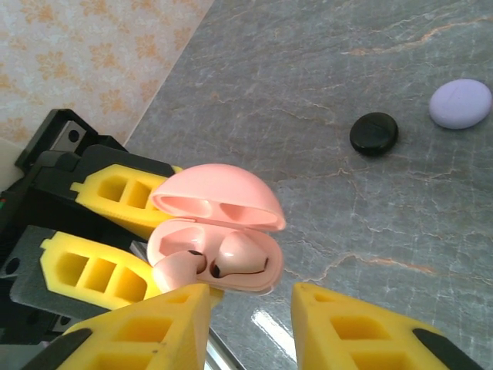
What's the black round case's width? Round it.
0.05 metres wide.
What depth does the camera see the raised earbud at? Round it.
The depth is 0.10 metres.
